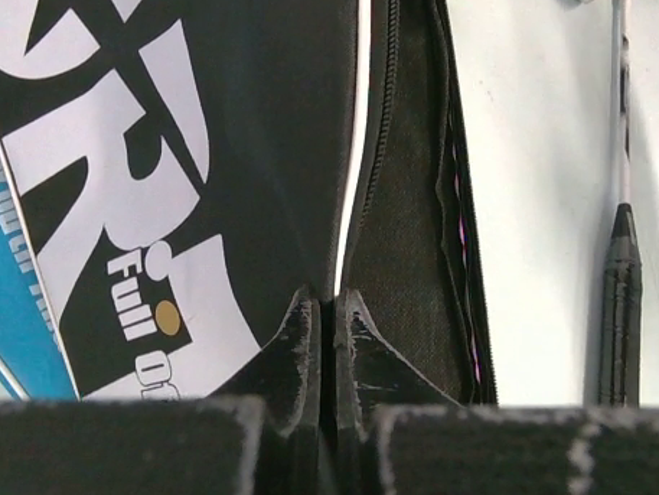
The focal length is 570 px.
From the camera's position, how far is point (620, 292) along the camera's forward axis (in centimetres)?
40.4

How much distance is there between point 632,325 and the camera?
0.395 metres

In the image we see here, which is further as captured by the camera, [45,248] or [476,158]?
[476,158]

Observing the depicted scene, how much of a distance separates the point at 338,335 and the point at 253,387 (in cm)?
2.8

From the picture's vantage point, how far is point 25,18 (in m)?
0.268

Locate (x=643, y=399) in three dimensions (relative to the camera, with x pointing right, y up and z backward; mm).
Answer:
(229, -110, -410)

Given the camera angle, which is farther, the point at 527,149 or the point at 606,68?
the point at 606,68

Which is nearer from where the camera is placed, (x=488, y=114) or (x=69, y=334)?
(x=69, y=334)

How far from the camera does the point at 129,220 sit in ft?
0.801

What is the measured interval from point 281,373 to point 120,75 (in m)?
0.199

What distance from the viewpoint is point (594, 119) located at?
0.450 meters

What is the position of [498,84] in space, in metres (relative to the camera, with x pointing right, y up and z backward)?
(0.127, 0.124, -0.422)

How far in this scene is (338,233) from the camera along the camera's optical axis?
0.144m

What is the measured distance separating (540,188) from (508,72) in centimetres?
9.2

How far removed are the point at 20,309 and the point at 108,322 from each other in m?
0.054

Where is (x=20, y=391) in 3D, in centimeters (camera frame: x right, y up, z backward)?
(-14.5, -6.7, -26.8)

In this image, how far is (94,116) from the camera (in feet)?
0.831

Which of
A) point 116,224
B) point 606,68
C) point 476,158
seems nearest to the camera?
point 116,224

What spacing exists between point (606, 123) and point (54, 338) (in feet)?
1.396

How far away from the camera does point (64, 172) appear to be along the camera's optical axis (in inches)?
10.31

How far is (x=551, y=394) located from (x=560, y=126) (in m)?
0.203

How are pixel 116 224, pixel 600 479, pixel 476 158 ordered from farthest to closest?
pixel 476 158, pixel 116 224, pixel 600 479

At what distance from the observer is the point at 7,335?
268 mm
